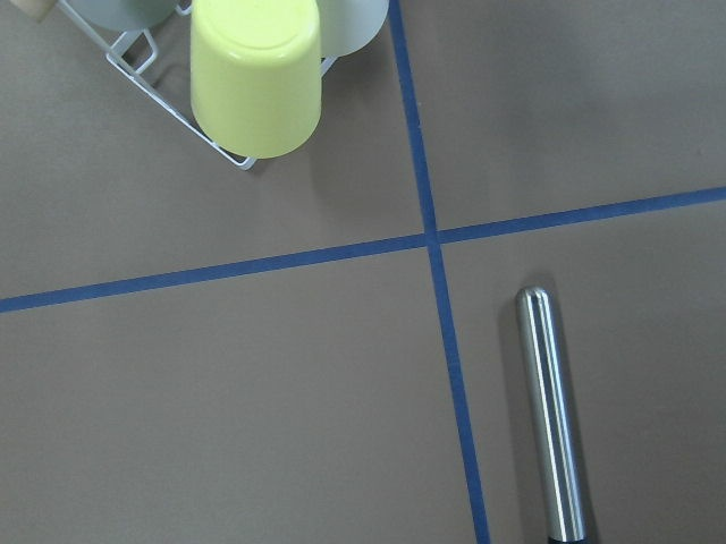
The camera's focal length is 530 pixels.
The estimated depth of the spot at pixel <254, 77> from the camera is 25.3 cm.
The depth of the spot at pixel <275, 127> is 29.0 cm.
The camera's distance to the spot at pixel <120, 333> comes out to 38.9 cm.
Looking through the camera, the spot at pixel <563, 209> is about 38.8 cm away.
The spot at pixel <517, 364> lies at roughly 38.3 cm from the camera.
In camera coordinates, the spot at pixel <234, 129> has a depth of 29.0 cm.
The spot at pixel <564, 525> lies at roughly 36.3 cm from the camera.
